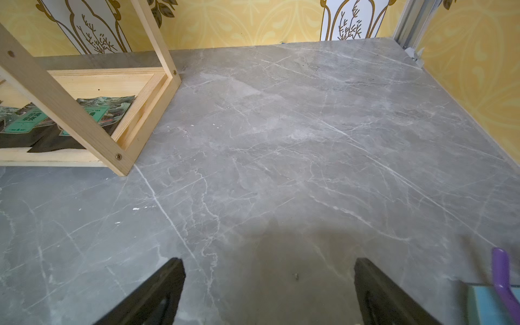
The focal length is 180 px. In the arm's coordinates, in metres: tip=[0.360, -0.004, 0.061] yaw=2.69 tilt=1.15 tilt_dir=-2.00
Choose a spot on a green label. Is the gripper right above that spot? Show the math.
Green label: at (96, 112)
Spot straight below the gripper: (269, 285)
Error right in the picture ≈ -0.217 m
Error up in the picture ≈ 0.170 m
Picture right, in the arm's axes = (cos(yaw), sin(yaw)) = (cos(2.69), sin(2.69)) = (-0.900, 0.436)
Picture up, in the arm's axes = (-sin(yaw), cos(yaw)) = (-0.436, -0.900)
Move = error right × picture right + error up × picture up = -0.217 × (-0.900, 0.436) + 0.170 × (-0.436, -0.900) = (0.121, -0.248) m
Goal = tip + move = (0.360, -0.004) + (0.121, -0.248) = (0.481, -0.252) m
Length of the move = √(0.121² + (-0.248)²) = 0.276 m
Lined up (within 0.02 m)? 0.276 ≥ 0.02, so no
